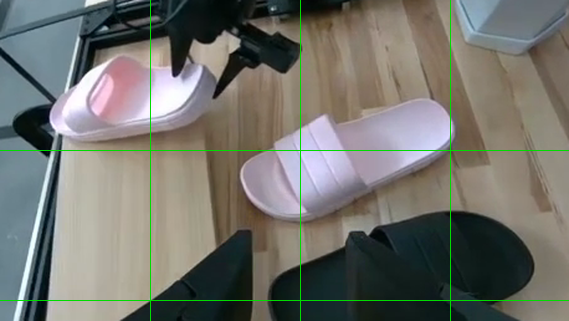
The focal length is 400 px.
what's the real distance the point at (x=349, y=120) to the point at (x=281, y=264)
about 8.2 inches
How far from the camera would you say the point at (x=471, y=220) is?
about 16.3 inches
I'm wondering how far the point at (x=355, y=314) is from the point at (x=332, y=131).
about 14.3 inches
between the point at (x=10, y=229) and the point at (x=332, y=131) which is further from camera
the point at (x=10, y=229)
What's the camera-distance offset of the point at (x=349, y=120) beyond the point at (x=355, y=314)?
about 17.2 inches
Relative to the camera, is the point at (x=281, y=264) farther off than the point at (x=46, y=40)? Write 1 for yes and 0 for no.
0
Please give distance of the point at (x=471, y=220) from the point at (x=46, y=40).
about 94.6 inches
